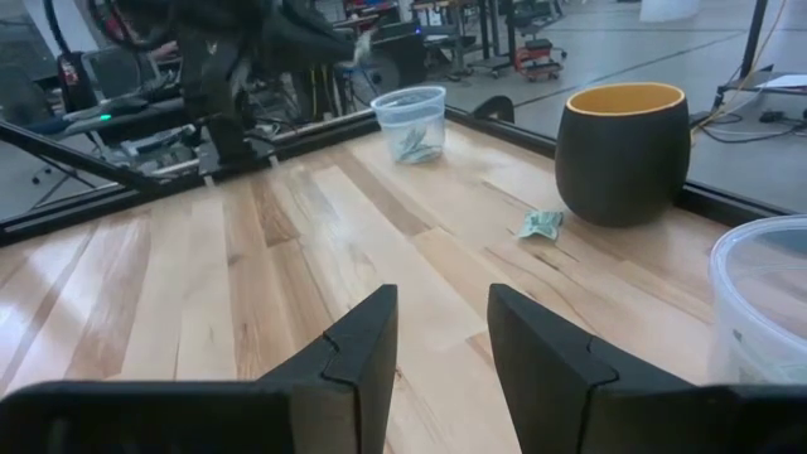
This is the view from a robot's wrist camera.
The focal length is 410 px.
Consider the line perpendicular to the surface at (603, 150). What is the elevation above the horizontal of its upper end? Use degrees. 8 deg
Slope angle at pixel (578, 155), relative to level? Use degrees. 85 deg
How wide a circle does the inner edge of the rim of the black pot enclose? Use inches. 3.1 inches
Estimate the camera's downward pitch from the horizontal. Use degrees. 30 deg
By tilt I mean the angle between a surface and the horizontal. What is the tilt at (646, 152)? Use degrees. 84 deg
